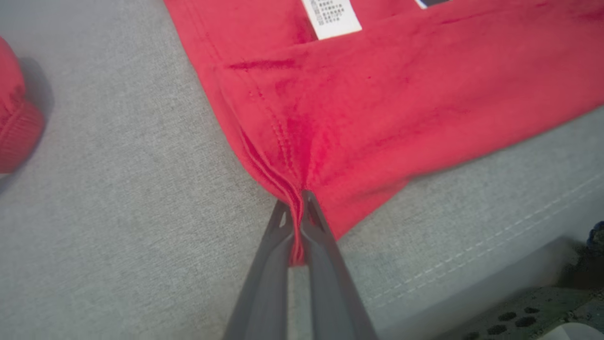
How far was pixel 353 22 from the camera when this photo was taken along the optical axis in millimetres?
127

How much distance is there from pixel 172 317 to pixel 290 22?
17.8cm

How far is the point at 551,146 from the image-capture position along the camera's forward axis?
4.54 inches

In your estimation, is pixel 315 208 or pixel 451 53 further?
pixel 451 53

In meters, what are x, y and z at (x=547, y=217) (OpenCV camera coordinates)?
(0.122, 0.019, 0.109)

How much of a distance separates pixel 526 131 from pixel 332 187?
106 mm

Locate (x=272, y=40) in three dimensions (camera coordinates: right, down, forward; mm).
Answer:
(-17, -84, 139)

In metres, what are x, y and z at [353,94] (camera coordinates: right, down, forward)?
(0.027, -0.045, 0.123)

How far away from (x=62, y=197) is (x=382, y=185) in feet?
0.602

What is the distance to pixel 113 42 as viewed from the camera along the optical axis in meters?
0.160

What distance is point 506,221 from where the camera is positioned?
10.9 centimetres

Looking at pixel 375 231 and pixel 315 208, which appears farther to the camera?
pixel 375 231

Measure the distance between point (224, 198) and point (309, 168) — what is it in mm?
49

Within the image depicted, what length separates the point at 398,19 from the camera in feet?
0.412

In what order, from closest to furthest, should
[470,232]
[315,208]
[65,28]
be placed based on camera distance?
[315,208]
[470,232]
[65,28]

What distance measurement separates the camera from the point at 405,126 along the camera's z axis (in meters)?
0.118

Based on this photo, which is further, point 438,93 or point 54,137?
point 54,137

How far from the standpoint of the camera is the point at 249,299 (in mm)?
58

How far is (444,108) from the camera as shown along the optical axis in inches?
4.68

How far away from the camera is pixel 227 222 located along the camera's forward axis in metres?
0.121

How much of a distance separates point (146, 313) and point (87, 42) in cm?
19.7

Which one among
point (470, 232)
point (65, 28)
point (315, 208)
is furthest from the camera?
point (65, 28)
